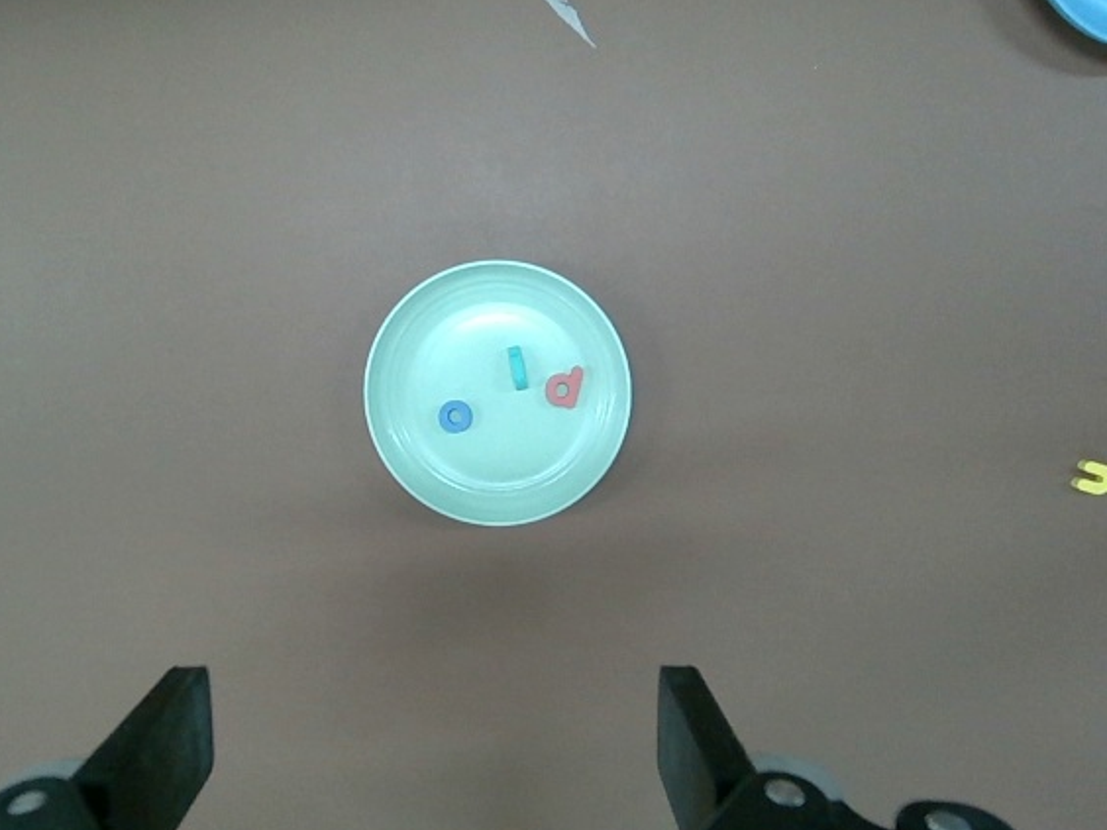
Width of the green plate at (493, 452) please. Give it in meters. The width across the green plate at (493, 452) works out to 0.195 meters.
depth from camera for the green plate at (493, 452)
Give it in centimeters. The green plate at (493, 452) has a depth from the camera of 58.5 centimeters.
